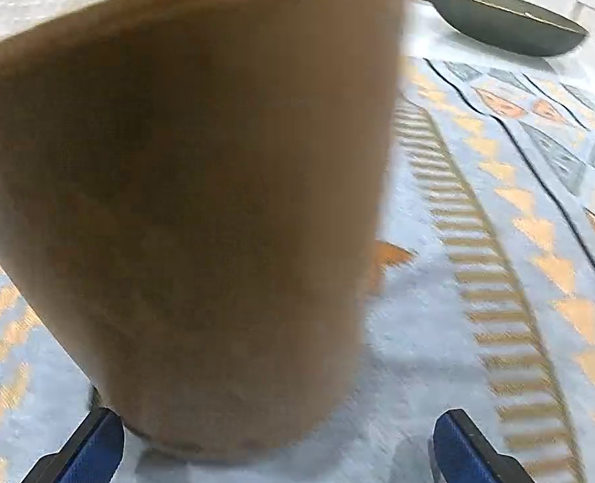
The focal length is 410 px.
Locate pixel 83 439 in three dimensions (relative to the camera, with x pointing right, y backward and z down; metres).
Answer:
(-0.054, -0.084, 0.048)

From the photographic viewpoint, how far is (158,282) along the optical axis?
0.194 ft

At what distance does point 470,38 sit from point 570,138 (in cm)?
34.8

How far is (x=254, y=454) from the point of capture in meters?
0.11

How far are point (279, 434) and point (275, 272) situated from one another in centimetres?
6.1

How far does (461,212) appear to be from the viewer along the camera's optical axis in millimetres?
193

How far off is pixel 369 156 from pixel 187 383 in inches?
2.23

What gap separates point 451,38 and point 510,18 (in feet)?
0.37

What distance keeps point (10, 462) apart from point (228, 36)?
0.472 ft

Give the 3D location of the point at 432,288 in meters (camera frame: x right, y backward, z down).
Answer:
(0.054, -0.157, 0.018)

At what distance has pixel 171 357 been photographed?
0.07m

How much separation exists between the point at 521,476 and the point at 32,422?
150 millimetres

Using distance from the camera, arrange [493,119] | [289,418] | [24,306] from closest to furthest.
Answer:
[289,418] → [24,306] → [493,119]

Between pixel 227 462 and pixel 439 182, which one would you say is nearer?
pixel 227 462

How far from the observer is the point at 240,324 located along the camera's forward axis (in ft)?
0.23

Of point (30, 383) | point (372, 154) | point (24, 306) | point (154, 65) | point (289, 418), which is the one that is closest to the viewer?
point (154, 65)

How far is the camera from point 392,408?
0.12m

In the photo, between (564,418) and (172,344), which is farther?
(564,418)

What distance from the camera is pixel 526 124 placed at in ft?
0.88

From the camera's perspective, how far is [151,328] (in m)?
0.07

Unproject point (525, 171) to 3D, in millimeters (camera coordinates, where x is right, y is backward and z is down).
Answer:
(142, -225, -48)

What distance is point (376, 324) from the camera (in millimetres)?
145
